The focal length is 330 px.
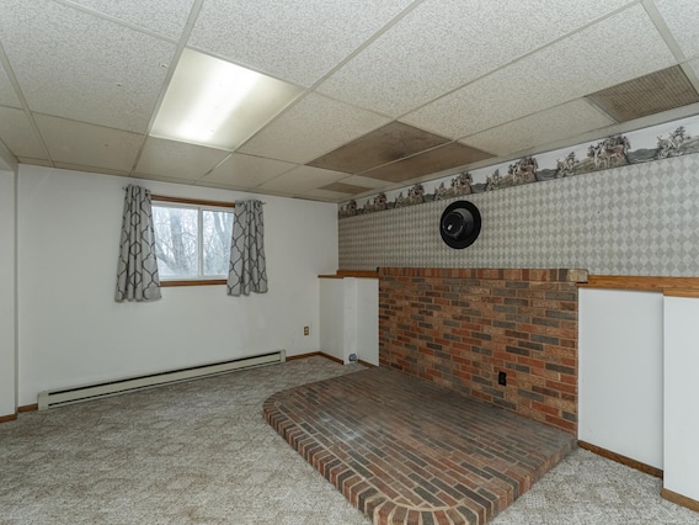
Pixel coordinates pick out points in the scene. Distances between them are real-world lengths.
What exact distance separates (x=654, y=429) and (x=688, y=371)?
52 centimetres

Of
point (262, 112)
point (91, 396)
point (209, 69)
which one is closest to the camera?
point (209, 69)

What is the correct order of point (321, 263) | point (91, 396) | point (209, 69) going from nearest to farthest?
point (209, 69)
point (91, 396)
point (321, 263)

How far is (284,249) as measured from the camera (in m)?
4.58

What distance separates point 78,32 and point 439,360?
11.2ft

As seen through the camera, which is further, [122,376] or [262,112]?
[122,376]

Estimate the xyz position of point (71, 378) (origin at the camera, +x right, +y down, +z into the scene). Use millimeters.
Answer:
(-2665, 1117, 3246)

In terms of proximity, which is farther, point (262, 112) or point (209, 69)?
point (262, 112)

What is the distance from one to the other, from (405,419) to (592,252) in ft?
6.25

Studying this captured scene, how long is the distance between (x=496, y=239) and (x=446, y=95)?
1649 millimetres

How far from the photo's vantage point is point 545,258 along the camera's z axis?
2741mm

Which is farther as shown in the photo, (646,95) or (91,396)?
(91,396)

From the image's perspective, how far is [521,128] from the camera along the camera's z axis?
2301 mm

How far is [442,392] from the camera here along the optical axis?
3182 millimetres

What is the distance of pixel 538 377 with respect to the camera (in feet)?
8.50

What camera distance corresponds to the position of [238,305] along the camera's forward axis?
4184mm

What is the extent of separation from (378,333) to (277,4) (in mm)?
3444

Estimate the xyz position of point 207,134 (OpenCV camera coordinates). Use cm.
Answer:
(-105, -94, 248)

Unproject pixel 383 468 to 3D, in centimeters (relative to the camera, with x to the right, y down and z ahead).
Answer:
(20, 124, 200)

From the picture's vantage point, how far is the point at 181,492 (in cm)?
193

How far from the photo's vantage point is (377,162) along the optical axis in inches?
121

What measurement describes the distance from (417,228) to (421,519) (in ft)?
9.24

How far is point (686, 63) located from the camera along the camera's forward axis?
1.54m
